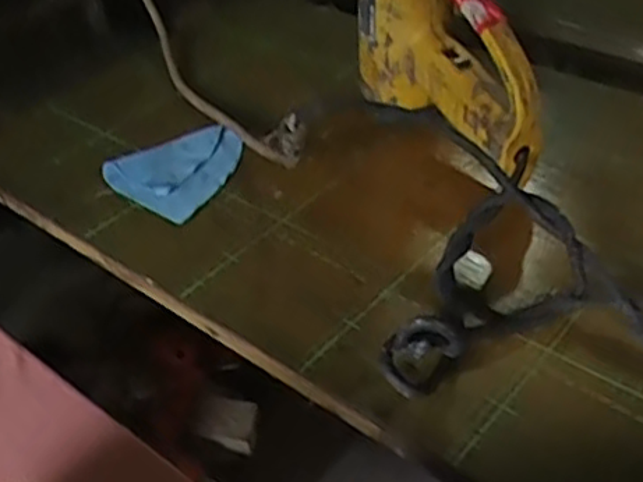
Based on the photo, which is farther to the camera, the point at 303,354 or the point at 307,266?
the point at 307,266

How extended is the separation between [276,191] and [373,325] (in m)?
0.153

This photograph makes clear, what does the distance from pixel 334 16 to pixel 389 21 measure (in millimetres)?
255

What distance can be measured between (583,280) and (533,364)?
0.060 m

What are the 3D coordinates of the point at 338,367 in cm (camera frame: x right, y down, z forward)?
(0.9, 7.2, 45.1)

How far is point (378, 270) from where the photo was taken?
1.666 feet

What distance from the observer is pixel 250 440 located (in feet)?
3.812

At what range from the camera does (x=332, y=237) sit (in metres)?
0.540

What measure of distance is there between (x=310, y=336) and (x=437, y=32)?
0.260 m

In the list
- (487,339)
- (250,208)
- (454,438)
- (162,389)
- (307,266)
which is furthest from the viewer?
(162,389)

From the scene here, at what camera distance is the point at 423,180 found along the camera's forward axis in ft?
1.908

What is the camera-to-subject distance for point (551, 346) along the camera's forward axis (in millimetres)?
452

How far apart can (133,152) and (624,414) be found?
403 millimetres

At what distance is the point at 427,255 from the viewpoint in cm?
50.5

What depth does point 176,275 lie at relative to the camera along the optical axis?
51.6 cm

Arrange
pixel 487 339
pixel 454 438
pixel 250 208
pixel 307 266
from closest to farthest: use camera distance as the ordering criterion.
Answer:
pixel 454 438, pixel 487 339, pixel 307 266, pixel 250 208

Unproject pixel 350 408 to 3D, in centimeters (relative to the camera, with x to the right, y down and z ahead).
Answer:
(1.6, 9.2, 43.3)

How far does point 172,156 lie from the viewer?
622mm

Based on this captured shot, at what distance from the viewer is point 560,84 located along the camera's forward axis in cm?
69.6

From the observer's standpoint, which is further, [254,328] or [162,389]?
[162,389]

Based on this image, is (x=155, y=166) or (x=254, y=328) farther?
(x=155, y=166)

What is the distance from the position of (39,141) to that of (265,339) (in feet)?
1.017

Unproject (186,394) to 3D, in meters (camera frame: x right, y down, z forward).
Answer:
(-0.200, 0.228, 1.165)
